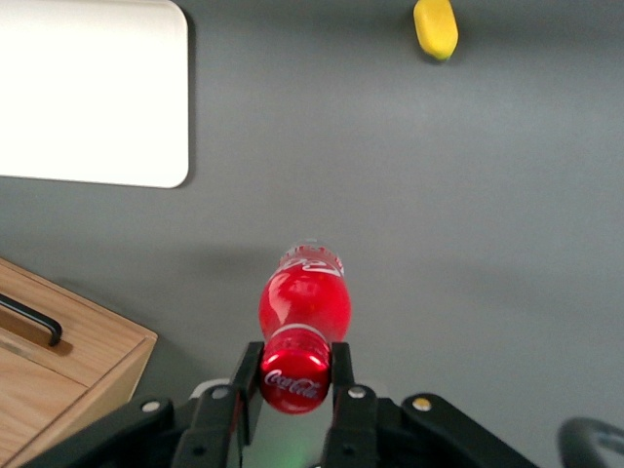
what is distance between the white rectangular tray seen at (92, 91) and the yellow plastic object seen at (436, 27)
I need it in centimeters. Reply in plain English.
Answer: approx 50.1 cm
